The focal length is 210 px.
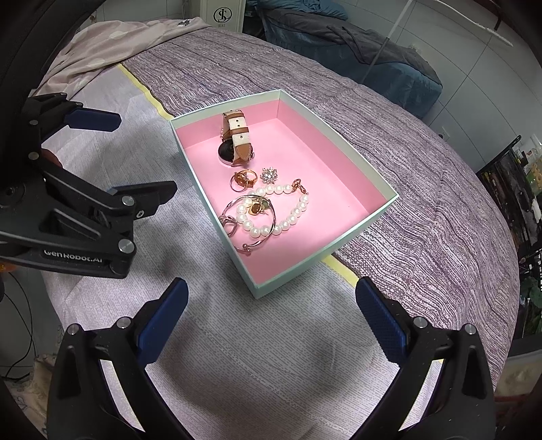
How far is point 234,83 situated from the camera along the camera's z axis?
1.023 feet

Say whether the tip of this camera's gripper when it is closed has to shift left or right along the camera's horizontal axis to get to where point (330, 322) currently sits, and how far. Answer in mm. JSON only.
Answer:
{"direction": "right", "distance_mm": 49}

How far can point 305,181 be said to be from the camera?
22.6 cm

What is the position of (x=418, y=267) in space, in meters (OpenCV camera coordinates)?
(0.164, 0.054, 0.183)

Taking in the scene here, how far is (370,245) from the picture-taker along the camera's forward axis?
0.633 ft

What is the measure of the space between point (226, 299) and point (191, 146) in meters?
0.19

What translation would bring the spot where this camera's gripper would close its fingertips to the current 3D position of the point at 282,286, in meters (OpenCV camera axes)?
(0.009, 0.021, 0.039)

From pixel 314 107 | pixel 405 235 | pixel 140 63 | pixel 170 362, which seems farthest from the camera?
pixel 140 63

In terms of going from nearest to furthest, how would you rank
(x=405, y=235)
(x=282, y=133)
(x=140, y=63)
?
(x=405, y=235) → (x=282, y=133) → (x=140, y=63)

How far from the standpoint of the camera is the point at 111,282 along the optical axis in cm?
14.8

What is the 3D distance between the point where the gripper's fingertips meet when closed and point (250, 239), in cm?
6.2

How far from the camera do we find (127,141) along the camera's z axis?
8.93 inches

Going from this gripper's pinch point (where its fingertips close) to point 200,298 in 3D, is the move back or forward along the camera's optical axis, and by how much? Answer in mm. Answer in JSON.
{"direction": "forward", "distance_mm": 27}

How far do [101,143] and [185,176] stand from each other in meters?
0.17

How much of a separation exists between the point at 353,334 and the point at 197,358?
130 mm

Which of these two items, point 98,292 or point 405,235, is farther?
point 405,235

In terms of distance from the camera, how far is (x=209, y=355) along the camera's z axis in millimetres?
133

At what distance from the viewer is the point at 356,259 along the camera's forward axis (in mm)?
185

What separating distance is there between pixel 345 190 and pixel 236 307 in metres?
0.17

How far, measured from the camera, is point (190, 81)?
0.31 meters

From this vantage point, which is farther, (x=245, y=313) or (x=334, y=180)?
(x=334, y=180)

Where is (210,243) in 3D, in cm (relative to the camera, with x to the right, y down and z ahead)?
(-5.4, 2.2, 18.2)

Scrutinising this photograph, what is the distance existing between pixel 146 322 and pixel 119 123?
18.1cm

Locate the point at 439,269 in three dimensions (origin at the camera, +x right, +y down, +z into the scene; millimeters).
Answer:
(204, 62, 185)

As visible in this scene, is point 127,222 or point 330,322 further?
point 330,322

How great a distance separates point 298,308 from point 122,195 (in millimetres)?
150

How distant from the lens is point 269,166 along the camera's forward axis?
0.23m
